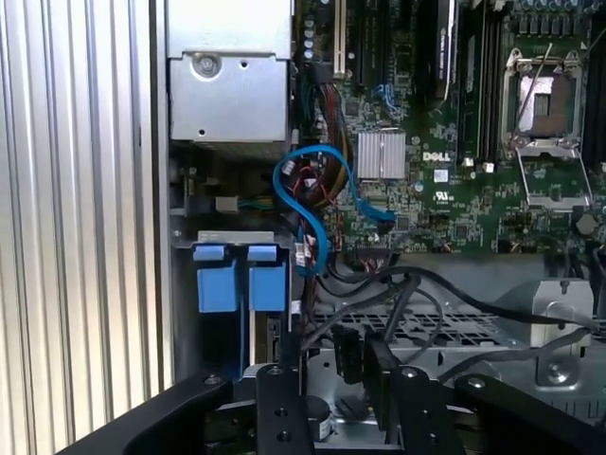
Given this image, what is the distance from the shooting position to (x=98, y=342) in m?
0.368

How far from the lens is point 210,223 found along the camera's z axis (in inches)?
10.08

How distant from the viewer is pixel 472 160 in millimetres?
337

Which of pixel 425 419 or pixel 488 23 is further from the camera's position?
pixel 488 23

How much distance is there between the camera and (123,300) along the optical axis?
366 millimetres

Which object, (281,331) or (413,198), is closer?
(281,331)

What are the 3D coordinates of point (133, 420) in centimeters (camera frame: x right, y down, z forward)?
(-4.1, 4.6, 9.1)

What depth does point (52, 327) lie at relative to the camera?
364 millimetres

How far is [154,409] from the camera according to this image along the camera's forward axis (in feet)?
0.314

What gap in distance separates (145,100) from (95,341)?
0.240 metres

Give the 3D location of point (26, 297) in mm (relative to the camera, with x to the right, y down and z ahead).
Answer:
(-269, 63, 361)

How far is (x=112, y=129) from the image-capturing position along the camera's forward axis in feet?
1.160

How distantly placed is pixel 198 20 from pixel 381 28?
20.4 cm

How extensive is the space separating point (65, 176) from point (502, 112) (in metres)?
0.418

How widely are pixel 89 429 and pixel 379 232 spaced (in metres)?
0.350

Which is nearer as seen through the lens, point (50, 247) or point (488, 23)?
point (488, 23)

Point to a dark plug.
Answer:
[347, 347]

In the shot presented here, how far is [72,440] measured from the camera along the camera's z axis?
14.71 inches
